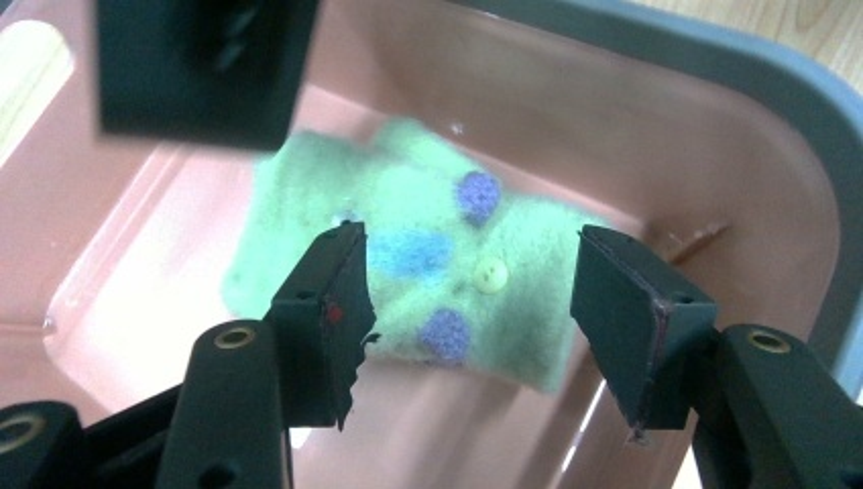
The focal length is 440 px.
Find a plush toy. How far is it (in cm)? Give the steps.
Position in the image: (475, 243)
Opposite edges: (386, 355), (446, 141)
Size in the image = sqrt((446 - 386)^2 + (355 - 141)^2) = 222 px
Physical size ≈ 7.3 cm
Distance = focal length * physical size / size in the image = 440 * 7.3 / 222 = 14.5 cm
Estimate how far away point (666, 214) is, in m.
0.151
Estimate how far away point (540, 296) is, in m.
0.130
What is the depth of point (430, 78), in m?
0.160
